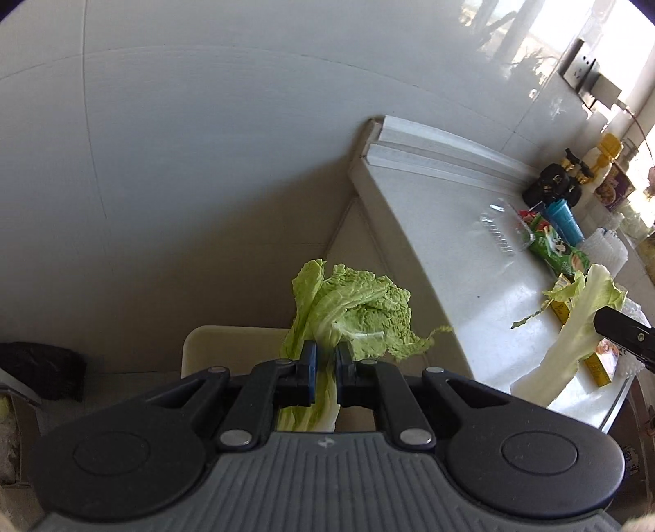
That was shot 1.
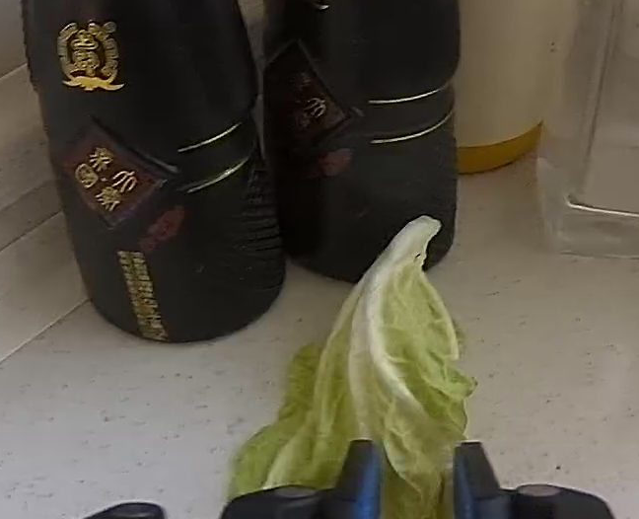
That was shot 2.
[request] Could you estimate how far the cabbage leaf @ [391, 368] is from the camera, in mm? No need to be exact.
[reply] 158 millimeters
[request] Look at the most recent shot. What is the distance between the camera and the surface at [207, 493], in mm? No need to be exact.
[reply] 166 millimeters
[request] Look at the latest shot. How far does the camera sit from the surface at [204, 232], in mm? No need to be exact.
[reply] 174 millimeters
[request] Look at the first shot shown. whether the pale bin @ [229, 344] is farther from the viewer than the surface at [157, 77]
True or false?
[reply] True
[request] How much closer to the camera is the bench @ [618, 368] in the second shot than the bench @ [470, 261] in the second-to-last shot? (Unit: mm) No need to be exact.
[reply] 120 millimeters
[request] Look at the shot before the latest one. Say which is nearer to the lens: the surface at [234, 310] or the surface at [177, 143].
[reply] The surface at [177, 143]
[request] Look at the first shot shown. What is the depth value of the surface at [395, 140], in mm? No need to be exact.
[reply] 329 millimeters
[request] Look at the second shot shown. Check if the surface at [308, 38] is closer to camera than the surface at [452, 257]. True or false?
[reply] True
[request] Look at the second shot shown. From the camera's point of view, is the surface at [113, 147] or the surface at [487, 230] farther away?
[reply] The surface at [487, 230]
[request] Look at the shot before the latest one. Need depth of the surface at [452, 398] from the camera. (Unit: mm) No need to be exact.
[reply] 73 millimeters
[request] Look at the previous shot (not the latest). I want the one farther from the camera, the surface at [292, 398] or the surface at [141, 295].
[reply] The surface at [141, 295]
